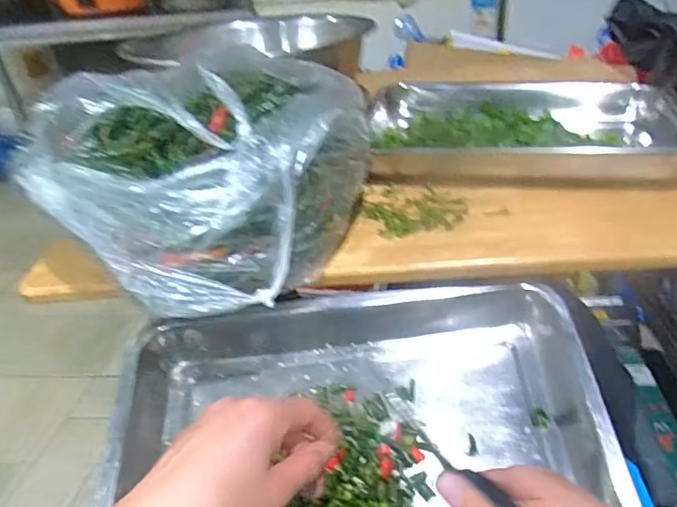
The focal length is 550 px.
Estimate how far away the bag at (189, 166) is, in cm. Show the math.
Edge pixels: (11, 171), (368, 171)
Actual size ≈ 32.2 cm
Size in pixels = 368 - 11 = 357 px
Depth = focal length × actual size / size in pixels = 550 × 32.2 / 357 = 49.6 cm
